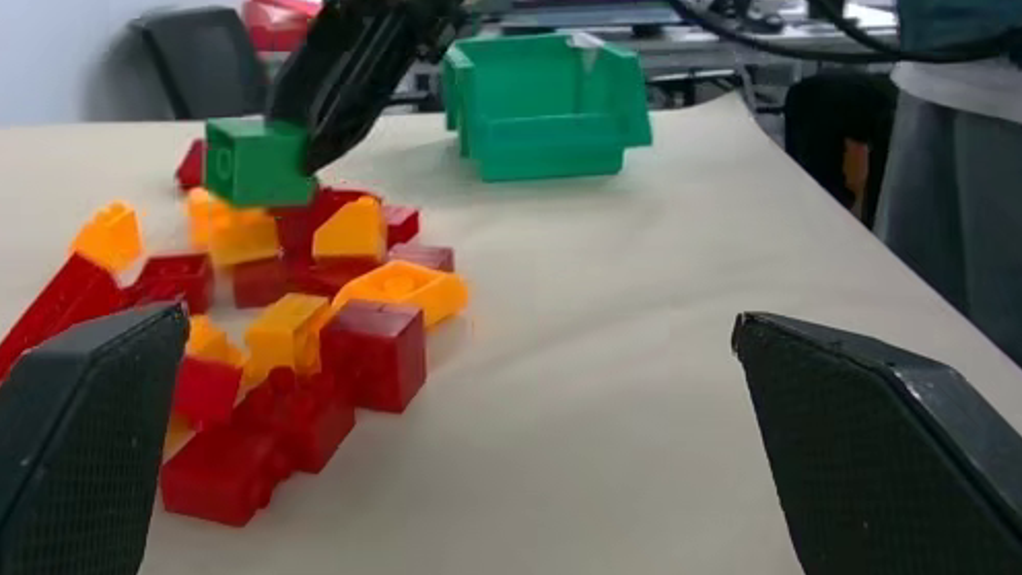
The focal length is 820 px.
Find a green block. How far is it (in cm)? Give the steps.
Location: (252, 157)
Edges: (207, 162), (301, 162)
Apparent size = 301 - 207 = 94 px
Physical size ≈ 4.1 cm
Distance = focal length · physical size / apparent size = 820 · 4.1 / 94 = 35.8 cm
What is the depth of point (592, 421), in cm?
29.6
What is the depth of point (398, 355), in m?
0.286
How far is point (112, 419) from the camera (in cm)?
7.7
